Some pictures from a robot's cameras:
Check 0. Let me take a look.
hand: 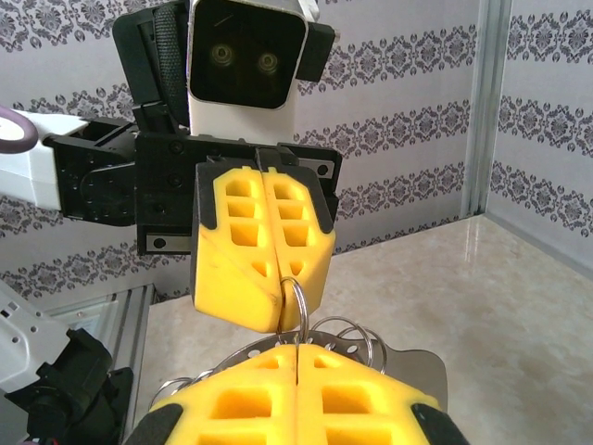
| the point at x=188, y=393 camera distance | 2.7 in. |
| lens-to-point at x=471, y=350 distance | 19.2 in. |
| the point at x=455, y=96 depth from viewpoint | 28.6 in. |
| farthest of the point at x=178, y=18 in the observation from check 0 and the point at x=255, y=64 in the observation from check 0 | The point at x=178, y=18 in the observation from check 0. |
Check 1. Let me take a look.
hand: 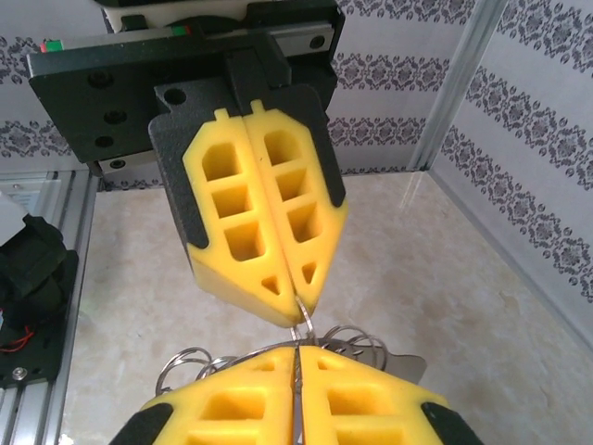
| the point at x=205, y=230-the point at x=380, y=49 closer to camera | The point at x=205, y=230. |
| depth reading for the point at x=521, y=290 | 24.5 in. |
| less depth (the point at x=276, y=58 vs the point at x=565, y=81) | The point at x=276, y=58. |
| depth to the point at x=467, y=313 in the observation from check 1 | 22.4 in. |
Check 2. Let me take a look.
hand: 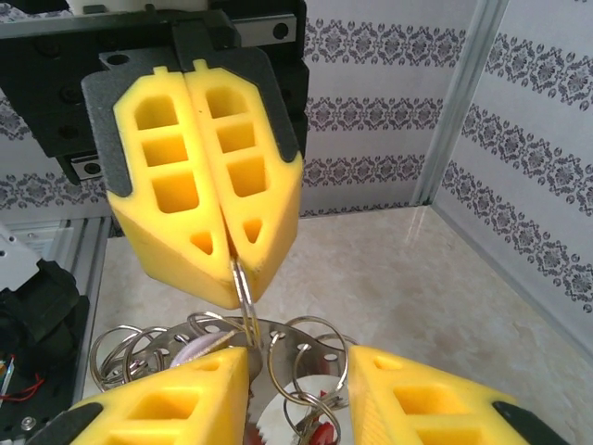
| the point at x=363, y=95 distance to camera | 28.8 in. |
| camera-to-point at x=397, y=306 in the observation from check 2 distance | 24.0 in. |
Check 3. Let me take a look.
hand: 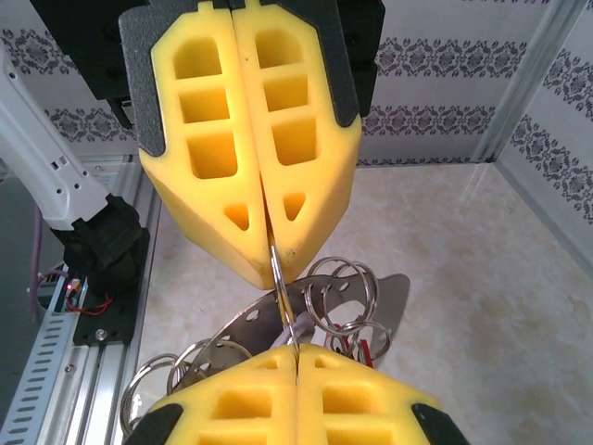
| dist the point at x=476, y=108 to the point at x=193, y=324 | 28.5 in. |
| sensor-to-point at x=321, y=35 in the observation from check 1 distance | 5.3 in. |
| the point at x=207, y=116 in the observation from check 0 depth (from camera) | 6.5 in. |
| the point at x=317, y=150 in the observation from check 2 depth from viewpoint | 30.7 in. |
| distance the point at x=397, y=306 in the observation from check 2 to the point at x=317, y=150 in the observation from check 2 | 14.3 in. |
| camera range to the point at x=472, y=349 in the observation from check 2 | 21.7 in. |
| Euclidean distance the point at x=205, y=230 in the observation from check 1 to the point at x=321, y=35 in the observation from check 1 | 3.4 in. |
